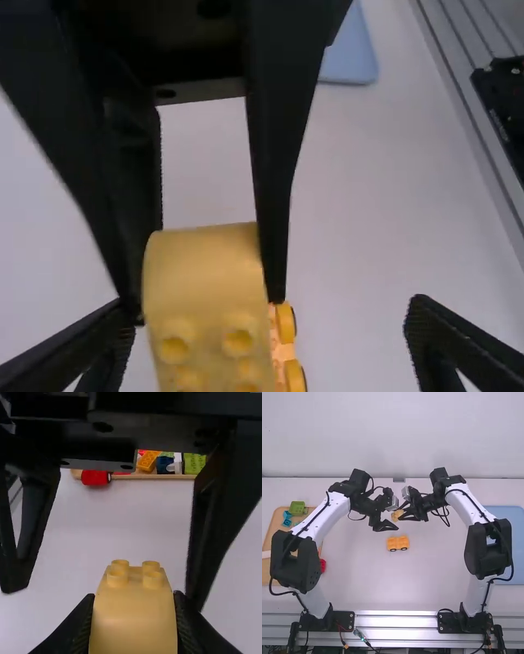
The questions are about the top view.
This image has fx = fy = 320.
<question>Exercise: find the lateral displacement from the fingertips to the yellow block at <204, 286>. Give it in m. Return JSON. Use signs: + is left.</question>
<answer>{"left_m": 0.017}</answer>
